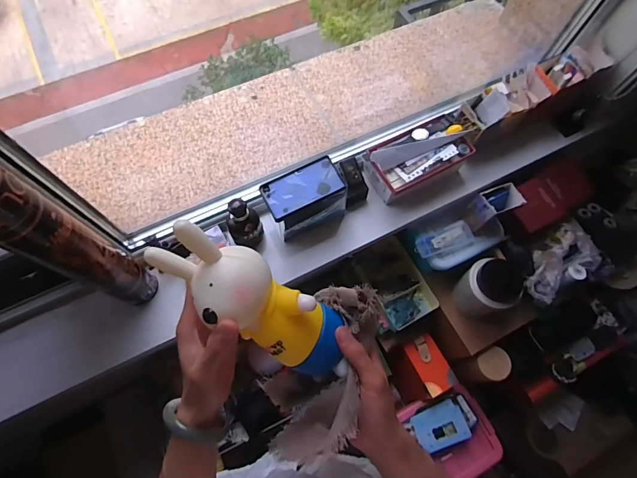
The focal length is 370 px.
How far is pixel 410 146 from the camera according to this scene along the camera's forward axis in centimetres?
69.9

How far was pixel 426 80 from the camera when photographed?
856 millimetres

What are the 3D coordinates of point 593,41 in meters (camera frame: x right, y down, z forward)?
(0.541, -0.390, 0.722)

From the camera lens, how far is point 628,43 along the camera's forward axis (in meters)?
0.694

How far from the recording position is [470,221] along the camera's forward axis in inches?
30.75

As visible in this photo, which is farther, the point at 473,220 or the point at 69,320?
the point at 473,220

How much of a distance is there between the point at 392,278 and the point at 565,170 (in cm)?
45.3

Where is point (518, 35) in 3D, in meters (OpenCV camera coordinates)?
(0.460, -0.469, 0.844)

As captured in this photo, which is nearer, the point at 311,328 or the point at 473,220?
the point at 311,328

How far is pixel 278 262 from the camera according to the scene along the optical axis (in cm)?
75.3

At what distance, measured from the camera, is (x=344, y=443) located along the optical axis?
1.102 feet

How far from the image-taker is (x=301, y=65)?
0.876m

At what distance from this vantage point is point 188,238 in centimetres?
29.6

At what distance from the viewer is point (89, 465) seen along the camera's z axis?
935mm

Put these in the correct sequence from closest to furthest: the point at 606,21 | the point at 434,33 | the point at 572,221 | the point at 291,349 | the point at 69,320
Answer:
the point at 291,349 < the point at 69,320 < the point at 606,21 < the point at 572,221 < the point at 434,33

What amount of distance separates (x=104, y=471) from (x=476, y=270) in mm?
1047

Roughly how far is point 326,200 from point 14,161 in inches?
16.29

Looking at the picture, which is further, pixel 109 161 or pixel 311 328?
pixel 109 161

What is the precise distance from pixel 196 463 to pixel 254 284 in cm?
20.9

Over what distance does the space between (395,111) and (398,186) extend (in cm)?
22.8

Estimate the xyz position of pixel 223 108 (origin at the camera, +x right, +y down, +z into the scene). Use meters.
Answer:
(-0.212, -0.293, 0.822)

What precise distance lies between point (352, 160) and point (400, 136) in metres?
0.113

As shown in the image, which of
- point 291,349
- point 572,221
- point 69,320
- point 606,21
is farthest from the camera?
point 572,221
